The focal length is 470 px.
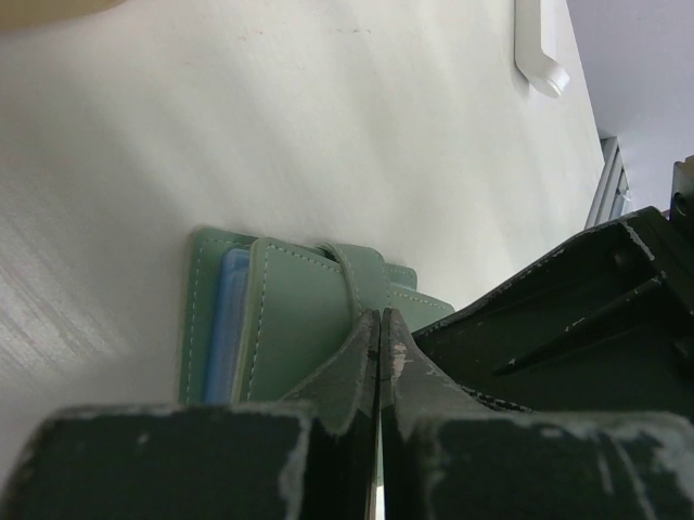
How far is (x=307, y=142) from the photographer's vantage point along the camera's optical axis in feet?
0.537

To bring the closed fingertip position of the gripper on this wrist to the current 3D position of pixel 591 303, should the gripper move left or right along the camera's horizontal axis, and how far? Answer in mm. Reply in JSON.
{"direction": "right", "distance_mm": 58}

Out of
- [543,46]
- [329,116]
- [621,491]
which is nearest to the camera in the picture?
[621,491]

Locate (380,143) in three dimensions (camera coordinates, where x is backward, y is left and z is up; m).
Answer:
(-0.194, -0.014, 0.048)

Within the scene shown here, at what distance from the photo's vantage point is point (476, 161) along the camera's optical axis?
260 mm

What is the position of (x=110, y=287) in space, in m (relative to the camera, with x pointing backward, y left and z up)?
(-0.113, 0.055, -0.006)

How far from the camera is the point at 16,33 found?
0.103 m

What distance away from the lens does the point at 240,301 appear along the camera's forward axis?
130 millimetres

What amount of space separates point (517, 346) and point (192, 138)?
0.107 metres

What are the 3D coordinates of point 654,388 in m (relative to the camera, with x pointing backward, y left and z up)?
(-0.105, -0.073, -0.031)

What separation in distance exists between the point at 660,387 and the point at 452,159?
0.159m

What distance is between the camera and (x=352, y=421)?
0.219ft

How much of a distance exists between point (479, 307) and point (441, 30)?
169 mm

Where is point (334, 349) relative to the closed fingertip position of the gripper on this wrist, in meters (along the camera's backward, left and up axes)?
(0.009, 0.014, -0.008)

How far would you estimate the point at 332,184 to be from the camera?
17.1 centimetres

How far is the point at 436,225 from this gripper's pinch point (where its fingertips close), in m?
0.088

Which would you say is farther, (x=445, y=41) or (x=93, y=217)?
(x=445, y=41)

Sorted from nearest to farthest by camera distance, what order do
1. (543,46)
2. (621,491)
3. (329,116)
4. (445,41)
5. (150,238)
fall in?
(621,491)
(150,238)
(329,116)
(445,41)
(543,46)

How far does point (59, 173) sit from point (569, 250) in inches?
5.07

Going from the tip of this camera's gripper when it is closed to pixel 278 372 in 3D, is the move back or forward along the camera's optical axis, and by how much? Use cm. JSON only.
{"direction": "back", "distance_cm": 2.2}

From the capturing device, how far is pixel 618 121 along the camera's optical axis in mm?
547

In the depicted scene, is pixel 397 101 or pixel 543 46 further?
pixel 543 46

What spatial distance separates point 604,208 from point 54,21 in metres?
0.502

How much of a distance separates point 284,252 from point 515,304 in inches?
2.74

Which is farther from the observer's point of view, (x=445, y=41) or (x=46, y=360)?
(x=445, y=41)

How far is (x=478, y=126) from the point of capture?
0.266 metres

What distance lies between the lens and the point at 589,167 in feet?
1.461
